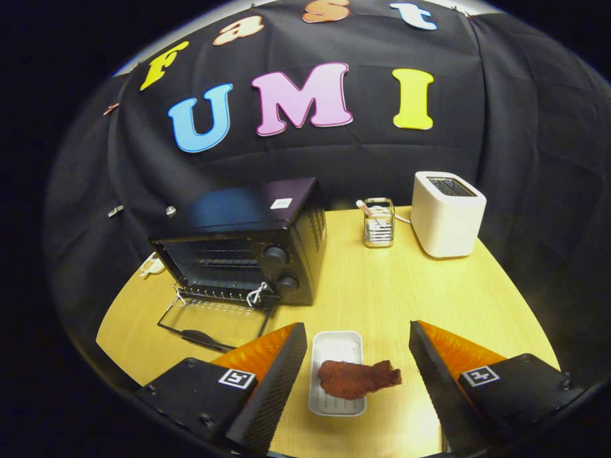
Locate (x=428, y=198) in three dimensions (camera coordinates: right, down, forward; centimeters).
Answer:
(24.3, -7.5, 38.2)

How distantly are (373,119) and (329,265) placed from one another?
2.012 feet

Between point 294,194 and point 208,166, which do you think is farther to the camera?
point 208,166

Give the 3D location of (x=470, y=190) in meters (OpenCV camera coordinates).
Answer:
(0.335, -0.100, 0.348)

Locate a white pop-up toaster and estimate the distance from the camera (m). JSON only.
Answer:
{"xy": [447, 214], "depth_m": 0.342}

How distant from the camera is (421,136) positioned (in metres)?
0.671

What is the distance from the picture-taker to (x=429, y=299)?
310 millimetres

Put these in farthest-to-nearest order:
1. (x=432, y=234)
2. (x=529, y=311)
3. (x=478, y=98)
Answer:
(x=478, y=98) > (x=432, y=234) > (x=529, y=311)

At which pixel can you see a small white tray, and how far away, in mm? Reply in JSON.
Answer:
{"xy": [337, 346], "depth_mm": 260}

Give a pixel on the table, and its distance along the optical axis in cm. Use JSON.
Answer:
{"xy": [377, 289], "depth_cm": 37.1}

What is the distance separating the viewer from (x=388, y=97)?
2.008 feet

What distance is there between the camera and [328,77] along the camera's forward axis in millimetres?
601

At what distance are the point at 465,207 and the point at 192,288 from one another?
23.58 inches

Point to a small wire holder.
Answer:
(379, 223)

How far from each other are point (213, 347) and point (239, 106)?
0.867 meters

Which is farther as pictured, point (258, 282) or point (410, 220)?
point (410, 220)

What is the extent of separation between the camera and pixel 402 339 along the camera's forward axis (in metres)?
0.260

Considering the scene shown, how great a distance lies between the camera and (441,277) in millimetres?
346

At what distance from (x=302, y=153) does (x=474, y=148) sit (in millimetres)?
720

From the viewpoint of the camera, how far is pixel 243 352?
0.325 feet

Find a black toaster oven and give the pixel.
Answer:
[243,246]

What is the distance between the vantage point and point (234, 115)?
710 millimetres
